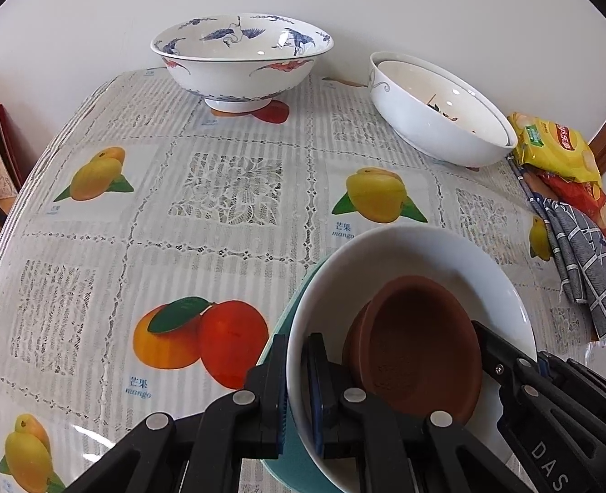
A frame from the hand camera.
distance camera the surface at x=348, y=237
Roughly 20.3 centimeters.
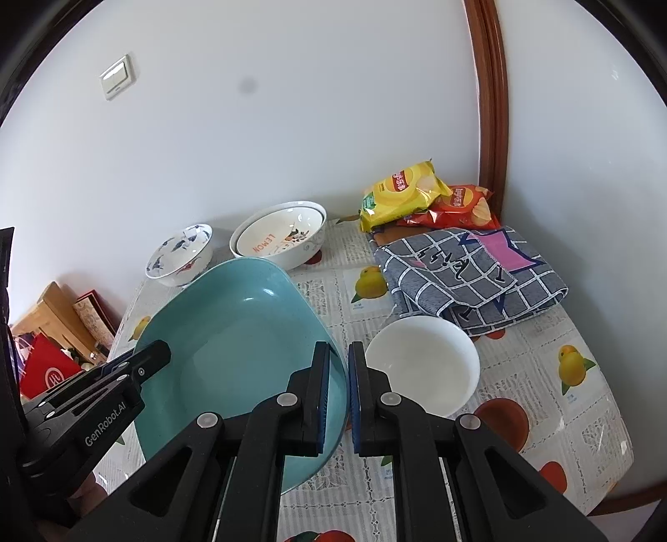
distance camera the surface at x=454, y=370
Roughly 26.0 centimeters.
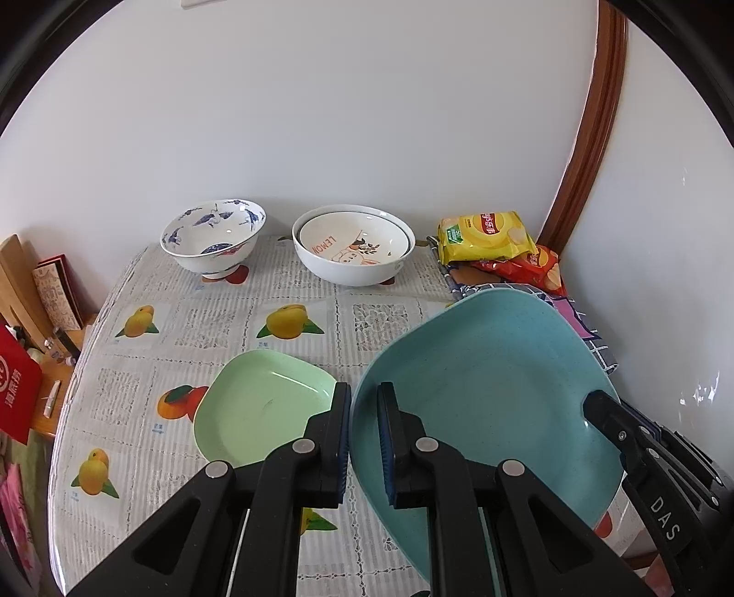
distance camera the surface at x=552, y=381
Roughly 13.9 centimeters.
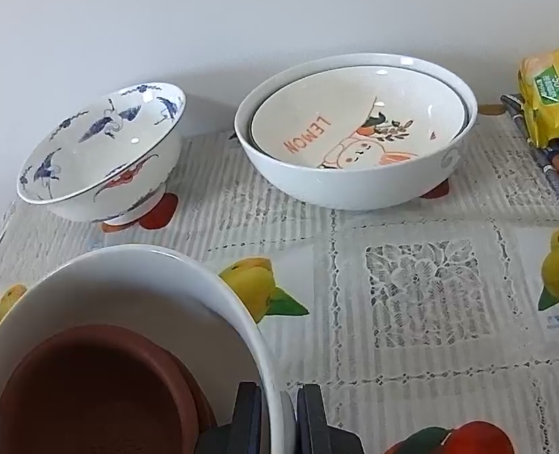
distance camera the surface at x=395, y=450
Roughly 19.6 centimeters.
